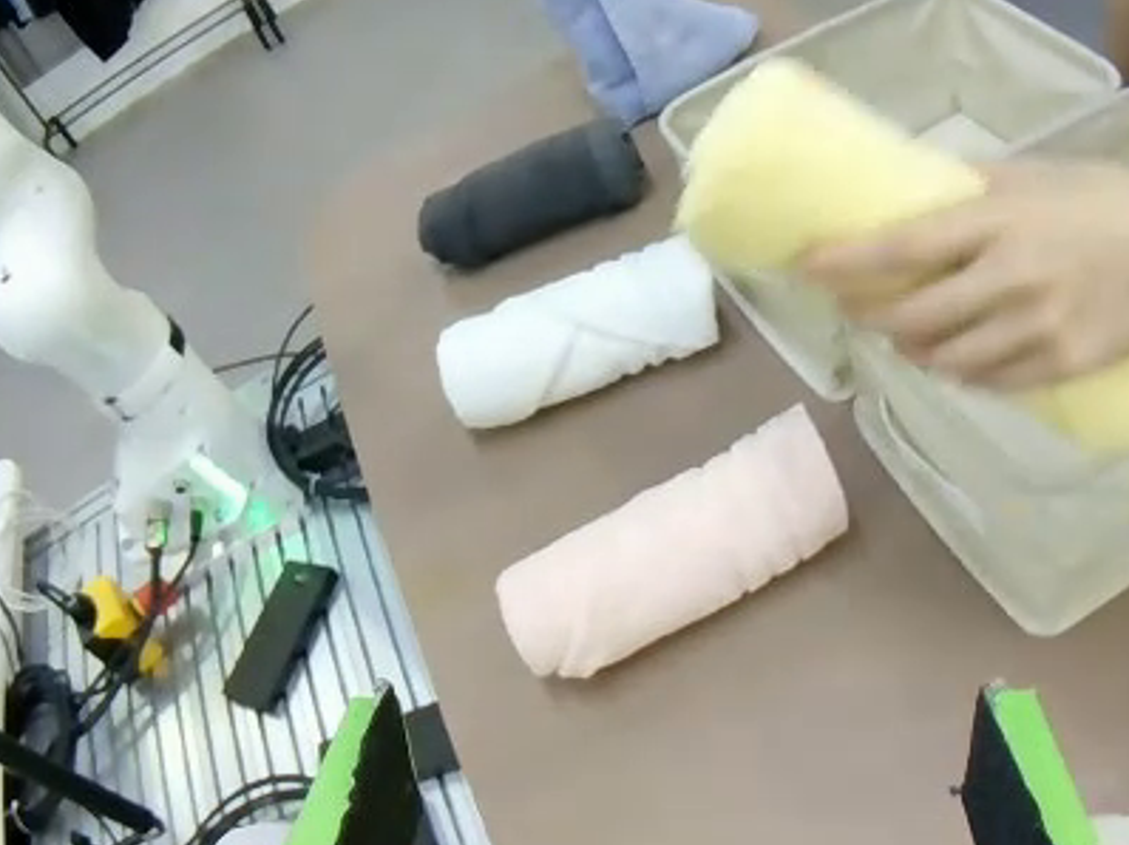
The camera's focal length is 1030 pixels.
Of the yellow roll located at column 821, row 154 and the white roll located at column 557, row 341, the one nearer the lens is the yellow roll.
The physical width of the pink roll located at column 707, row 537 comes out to 3 in.
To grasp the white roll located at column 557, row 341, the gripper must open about 3 in.
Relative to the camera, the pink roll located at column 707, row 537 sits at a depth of 23 in.
